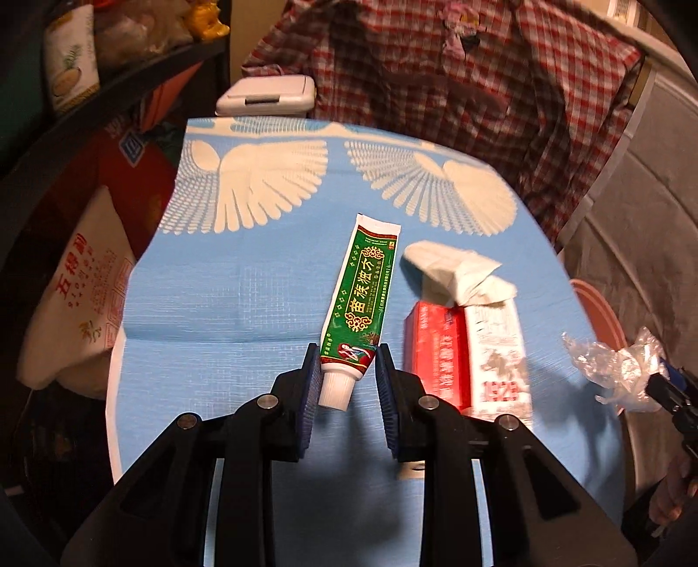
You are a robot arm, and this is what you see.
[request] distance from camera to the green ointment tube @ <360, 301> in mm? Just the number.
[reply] 135
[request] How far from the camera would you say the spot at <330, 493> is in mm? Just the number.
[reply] 125
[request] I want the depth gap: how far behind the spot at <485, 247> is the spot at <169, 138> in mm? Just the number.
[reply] 150
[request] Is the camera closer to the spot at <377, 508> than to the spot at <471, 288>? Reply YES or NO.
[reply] YES.
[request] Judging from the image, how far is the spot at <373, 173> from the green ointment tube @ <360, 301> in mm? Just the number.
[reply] 222
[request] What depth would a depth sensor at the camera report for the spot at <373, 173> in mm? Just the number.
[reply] 304
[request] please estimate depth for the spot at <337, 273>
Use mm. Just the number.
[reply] 218
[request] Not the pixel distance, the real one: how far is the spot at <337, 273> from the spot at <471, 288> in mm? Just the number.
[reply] 105
